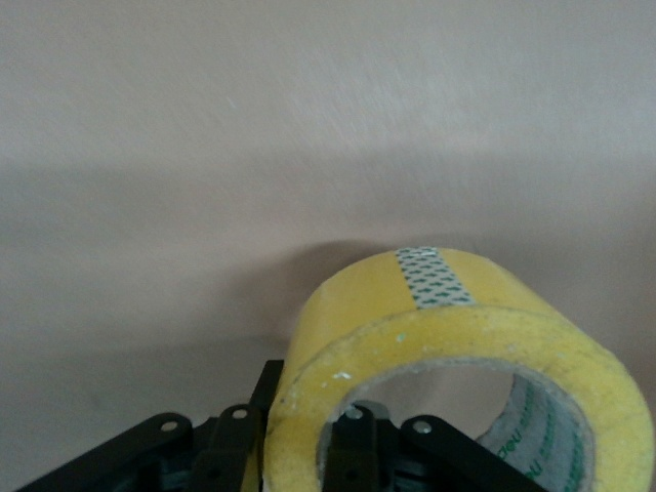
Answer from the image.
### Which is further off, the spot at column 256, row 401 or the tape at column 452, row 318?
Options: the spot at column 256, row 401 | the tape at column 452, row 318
the spot at column 256, row 401

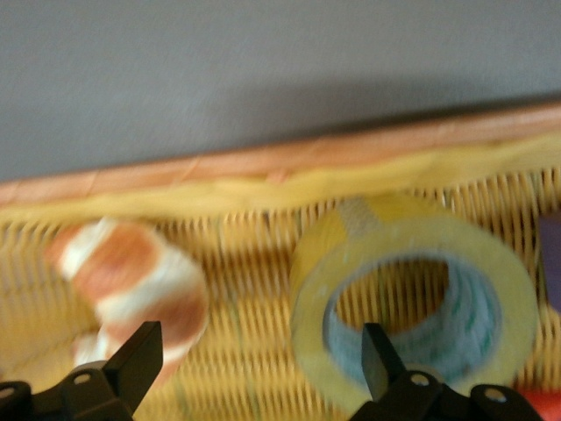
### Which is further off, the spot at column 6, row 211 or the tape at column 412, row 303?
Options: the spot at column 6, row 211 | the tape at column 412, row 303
the tape at column 412, row 303

